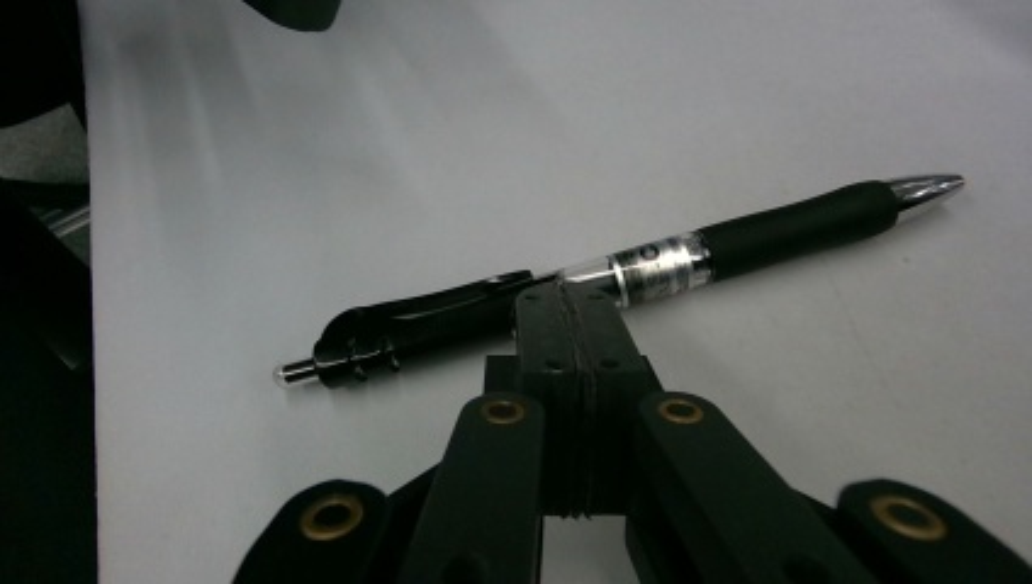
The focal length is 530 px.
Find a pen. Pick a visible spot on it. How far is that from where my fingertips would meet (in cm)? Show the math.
Where the fingertips would meet: pixel (556, 322), depth ≈ 11.2 cm
Pen: pixel (380, 334), depth ≈ 11.6 cm
Forward = object depth − fingertip depth = 11.6 − 11.2 = 0.4 cm
Right of the fingertips ≈ -3.8 cm
Down from the fingertips ≈ 0.3 cm
Total distance = √(forward² + right² + down²) = √(0.4² + (-3.8)² + 0.3²) = 3.8 cm
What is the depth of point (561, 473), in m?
0.072
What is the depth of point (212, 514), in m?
0.112
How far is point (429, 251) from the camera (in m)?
0.133
